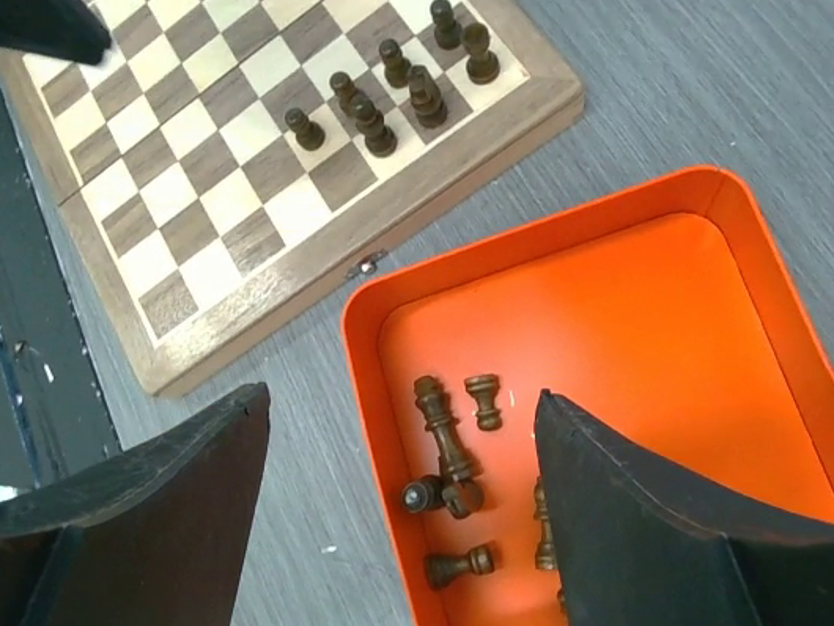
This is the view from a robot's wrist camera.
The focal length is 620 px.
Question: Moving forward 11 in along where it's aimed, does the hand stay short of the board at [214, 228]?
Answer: Nope.

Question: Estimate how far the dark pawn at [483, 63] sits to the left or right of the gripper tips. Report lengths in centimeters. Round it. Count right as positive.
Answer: +4

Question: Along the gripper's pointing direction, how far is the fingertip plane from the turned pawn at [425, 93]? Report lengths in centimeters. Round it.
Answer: 19

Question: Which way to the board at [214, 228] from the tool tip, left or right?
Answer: left

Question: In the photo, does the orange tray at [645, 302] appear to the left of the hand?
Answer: Nope.

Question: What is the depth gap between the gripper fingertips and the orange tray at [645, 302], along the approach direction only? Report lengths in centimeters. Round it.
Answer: 12

